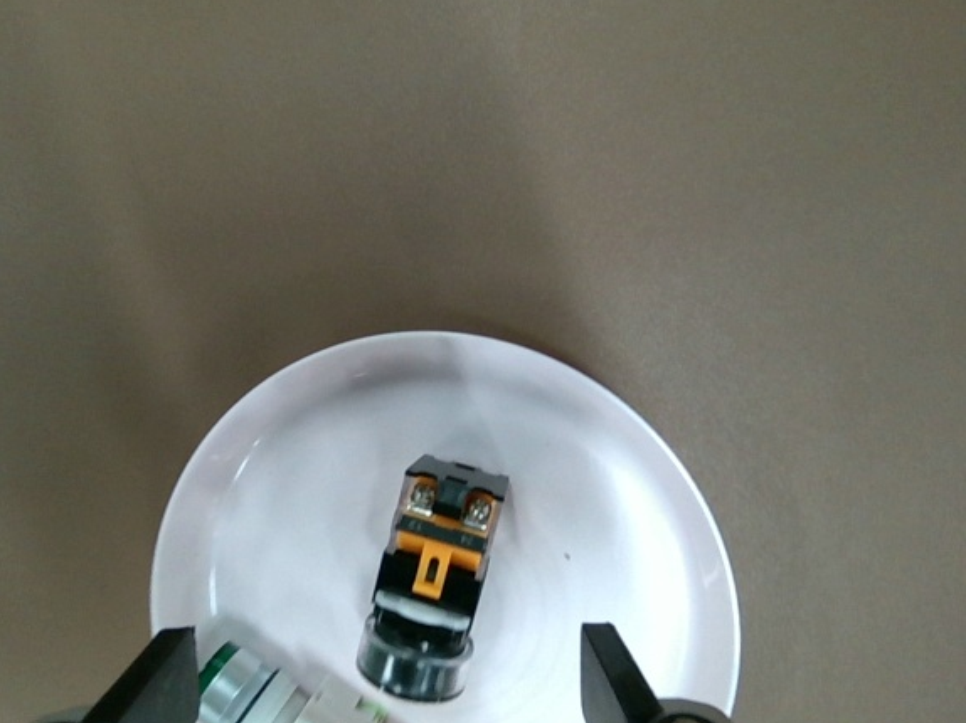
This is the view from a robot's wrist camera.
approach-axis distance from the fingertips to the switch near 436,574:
0.7 inches
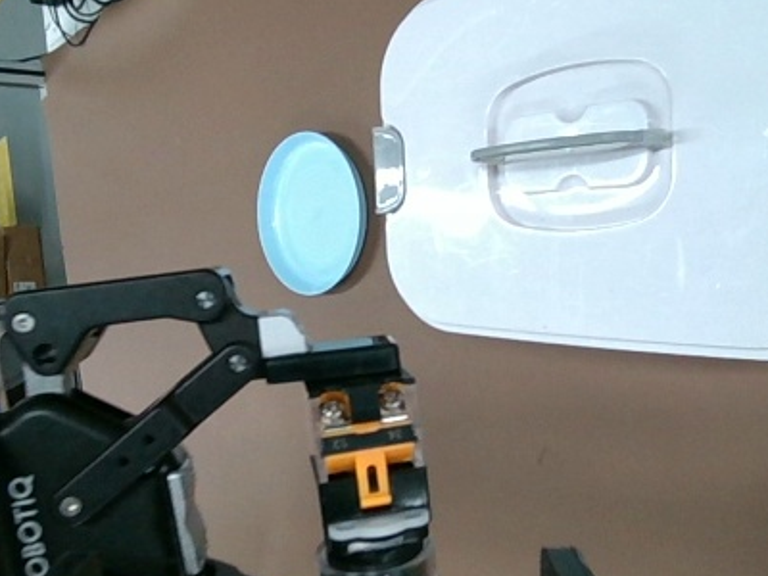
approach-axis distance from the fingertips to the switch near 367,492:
1.4 inches
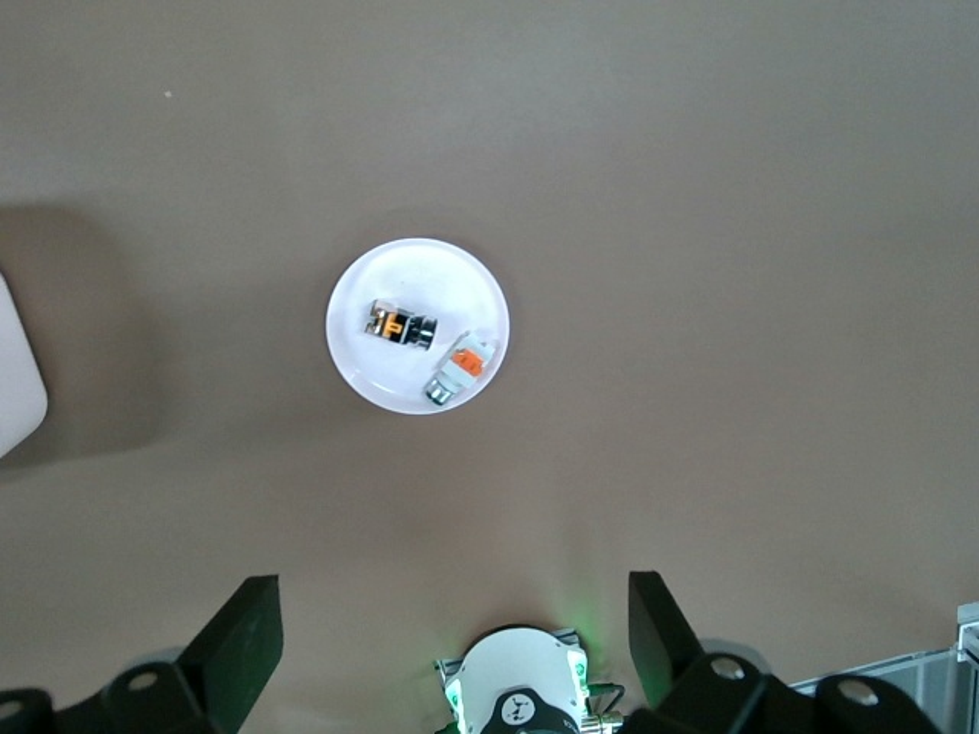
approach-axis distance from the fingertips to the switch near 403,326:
16.8 inches
